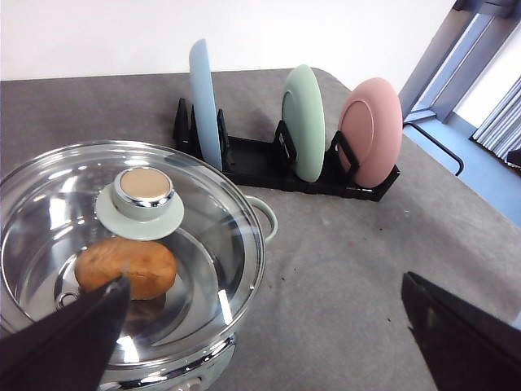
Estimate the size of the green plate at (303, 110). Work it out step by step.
Physical size ≈ 19.4 cm
Edges: (296, 67), (311, 181)
Size in pixels = √((311 − 296)² + (181 − 67)²) = 115 px
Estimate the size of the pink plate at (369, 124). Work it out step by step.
Physical size ≈ 17.6 cm
Edges: (360, 84), (387, 175)
Size in pixels = √((387 − 360)² + (175 − 84)²) = 95 px
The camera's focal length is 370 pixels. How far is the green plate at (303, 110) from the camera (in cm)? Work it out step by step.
Distance = focal length × physical size / size in pixels = 370 × 19.4 / 115 = 62.4 cm
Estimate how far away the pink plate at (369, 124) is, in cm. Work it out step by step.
Distance = focal length × physical size / size in pixels = 370 × 17.6 / 95 = 68.5 cm
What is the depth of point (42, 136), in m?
0.567
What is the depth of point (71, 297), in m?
0.374
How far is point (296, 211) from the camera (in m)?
0.641
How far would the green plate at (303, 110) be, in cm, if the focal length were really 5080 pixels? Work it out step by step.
Distance = focal length × physical size / size in pixels = 5080 × 19.4 / 115 = 857.0 cm
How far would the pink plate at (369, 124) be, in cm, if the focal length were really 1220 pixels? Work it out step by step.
Distance = focal length × physical size / size in pixels = 1220 × 17.6 / 95 = 226.0 cm
